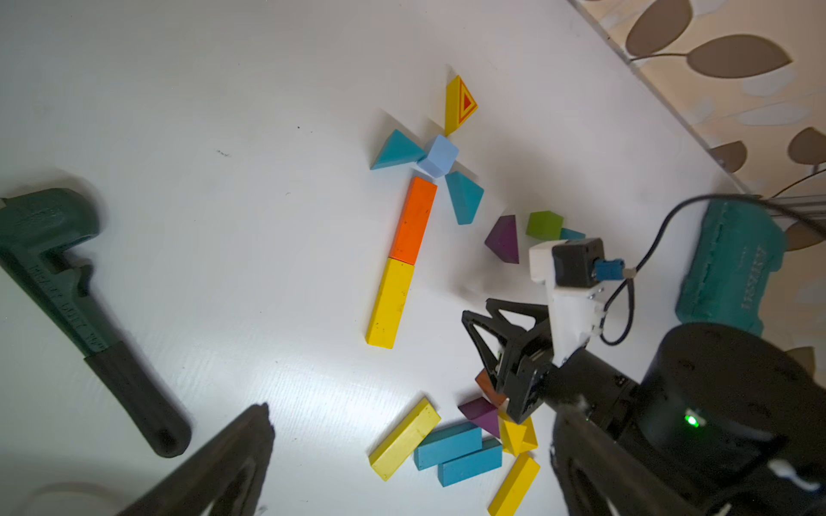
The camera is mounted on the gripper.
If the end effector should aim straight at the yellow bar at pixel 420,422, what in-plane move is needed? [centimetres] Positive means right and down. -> 0.9, 22.3
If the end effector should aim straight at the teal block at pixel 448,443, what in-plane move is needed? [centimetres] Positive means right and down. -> 4.5, 25.9
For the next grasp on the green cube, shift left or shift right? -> right
